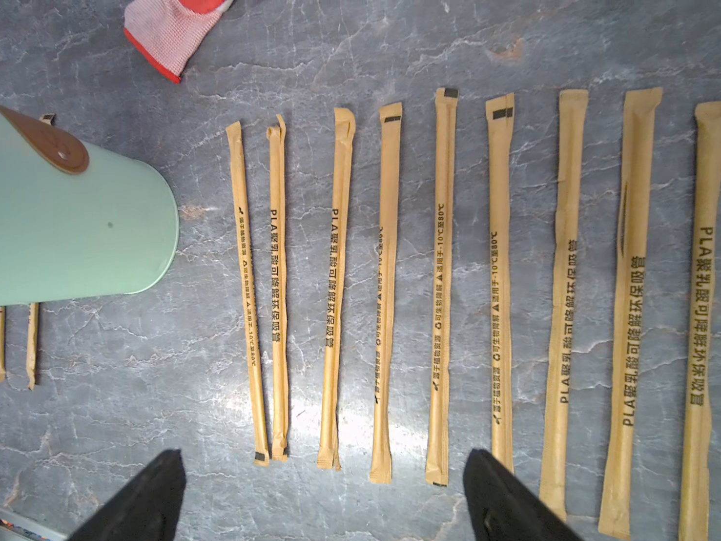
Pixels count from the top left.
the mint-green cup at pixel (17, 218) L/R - Left.
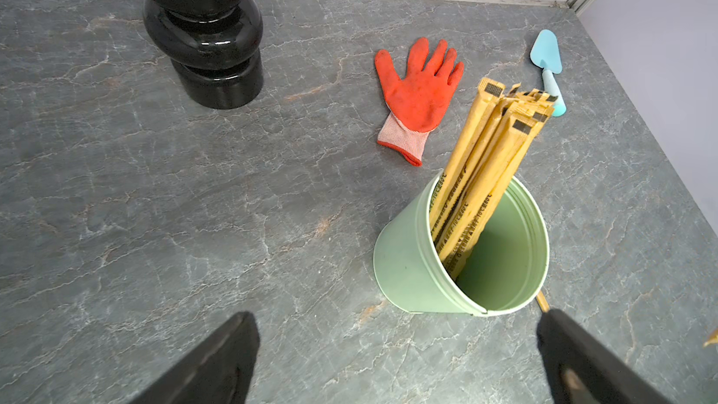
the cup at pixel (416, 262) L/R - Right.
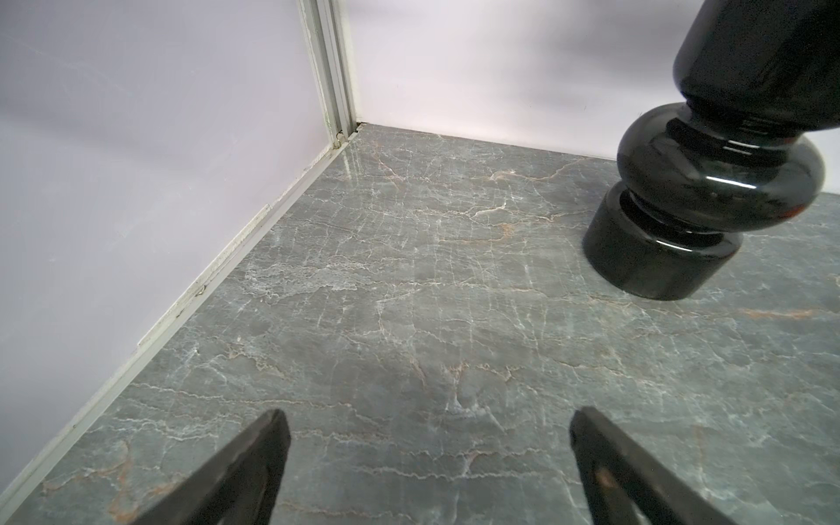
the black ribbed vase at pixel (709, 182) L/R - Right.
